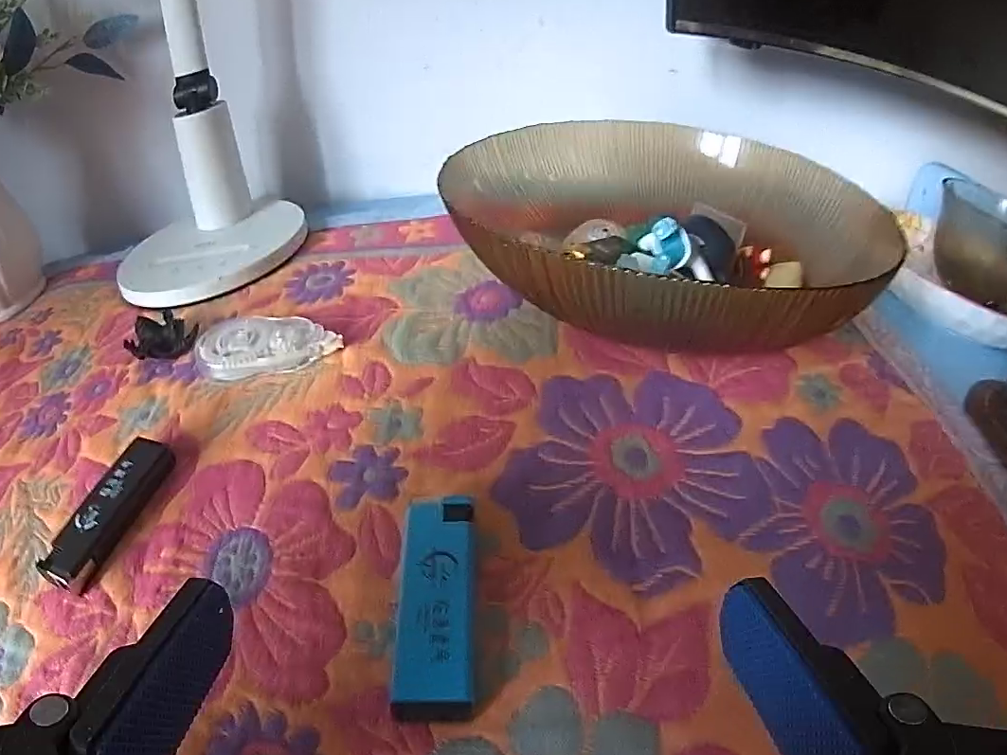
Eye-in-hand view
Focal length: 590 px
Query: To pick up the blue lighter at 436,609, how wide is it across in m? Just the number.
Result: 0.024
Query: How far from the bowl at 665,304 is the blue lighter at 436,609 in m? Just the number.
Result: 0.144
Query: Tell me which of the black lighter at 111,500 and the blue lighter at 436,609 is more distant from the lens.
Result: black lighter
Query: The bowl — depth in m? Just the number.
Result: 0.221
